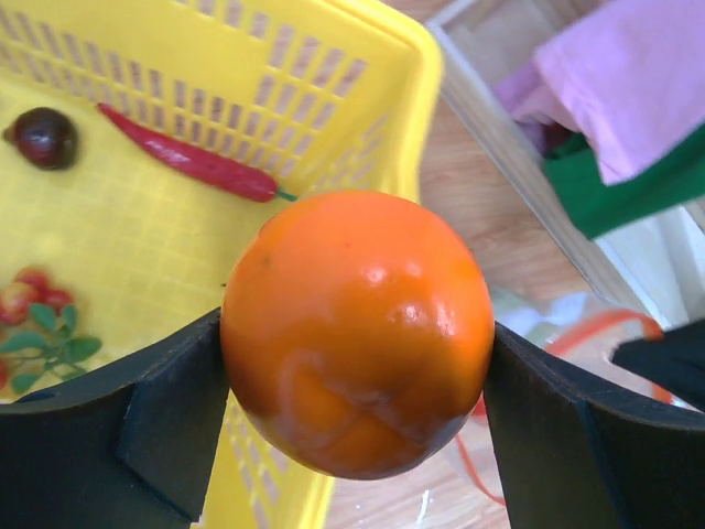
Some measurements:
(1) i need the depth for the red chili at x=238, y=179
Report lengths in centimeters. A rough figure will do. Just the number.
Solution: 40
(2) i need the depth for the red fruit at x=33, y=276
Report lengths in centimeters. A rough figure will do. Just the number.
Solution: 35
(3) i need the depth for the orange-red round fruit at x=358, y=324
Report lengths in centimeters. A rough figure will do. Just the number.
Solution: 10
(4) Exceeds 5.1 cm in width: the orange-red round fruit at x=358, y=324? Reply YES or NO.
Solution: YES
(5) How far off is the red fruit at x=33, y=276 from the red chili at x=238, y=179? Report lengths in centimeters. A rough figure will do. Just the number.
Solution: 19
